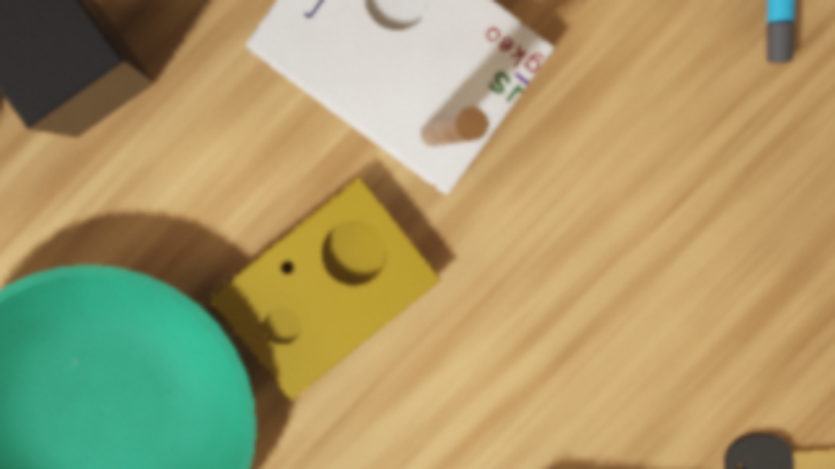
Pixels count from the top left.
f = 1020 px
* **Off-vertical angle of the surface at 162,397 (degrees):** 90
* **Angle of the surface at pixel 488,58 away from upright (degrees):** 90
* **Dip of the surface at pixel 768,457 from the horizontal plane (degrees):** 0
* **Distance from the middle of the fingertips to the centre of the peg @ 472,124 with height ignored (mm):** 77
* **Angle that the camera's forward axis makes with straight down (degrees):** 9
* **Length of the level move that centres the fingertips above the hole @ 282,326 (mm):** 7
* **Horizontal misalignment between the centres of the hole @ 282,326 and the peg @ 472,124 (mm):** 76
